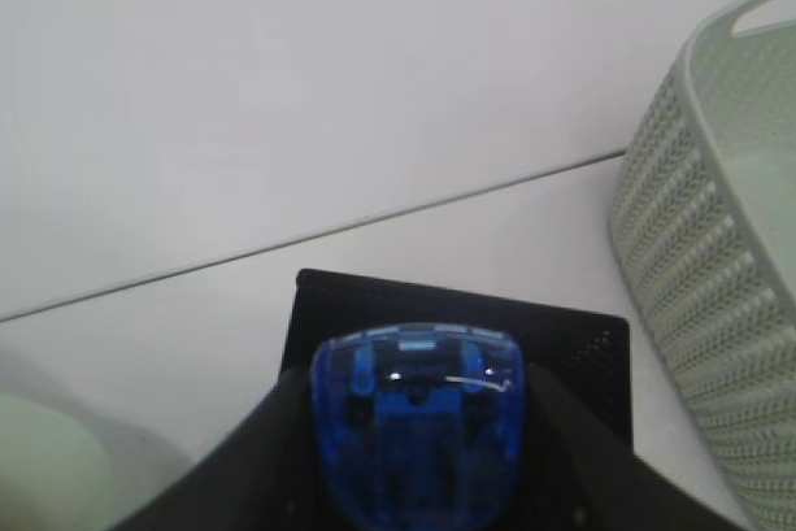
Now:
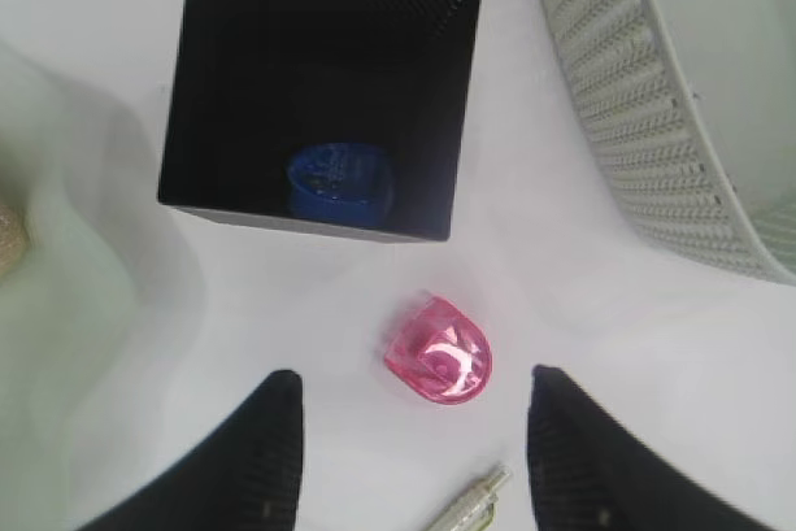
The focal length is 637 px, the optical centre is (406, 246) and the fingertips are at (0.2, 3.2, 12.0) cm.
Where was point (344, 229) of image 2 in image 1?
out of view
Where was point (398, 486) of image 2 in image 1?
out of view
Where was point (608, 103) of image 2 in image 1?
[735, 413]
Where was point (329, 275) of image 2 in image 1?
out of view
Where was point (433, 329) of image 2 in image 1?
out of view
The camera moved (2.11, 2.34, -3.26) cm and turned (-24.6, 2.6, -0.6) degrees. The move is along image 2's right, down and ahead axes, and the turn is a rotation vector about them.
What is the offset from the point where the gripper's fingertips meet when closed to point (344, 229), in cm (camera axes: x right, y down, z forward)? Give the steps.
Same point in image 1: out of view, so can't triangulate
Depth by eye: about 17.6 cm
Right of the camera = (x - centre x) * depth / focal length = (344 - 406) * 17.6 / 637 = -1.7 cm
Down from the camera = (y - centre y) * depth / focal length = (229 - 246) * 17.6 / 637 = -0.5 cm
From the fingertips = (right, down, depth) - fingertips = (-1.7, -0.5, 17.6) - (0.2, 3.2, 12.0) = (-1.9, -3.7, 5.6) cm
Between the fingers? no
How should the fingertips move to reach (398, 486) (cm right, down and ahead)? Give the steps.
Same point in image 1: out of view, so can't triangulate
Depth by eye: about 26.8 cm
Right of the camera = (x - centre x) * depth / focal length = (398 - 406) * 26.8 / 637 = -0.3 cm
Down from the camera = (y - centre y) * depth / focal length = (486 - 246) * 26.8 / 637 = 10.1 cm
From the fingertips = (right, down, depth) - fingertips = (-0.3, 10.1, 26.8) - (0.2, 3.2, 12.0) = (-0.5, 6.9, 14.8) cm
Between the fingers? no
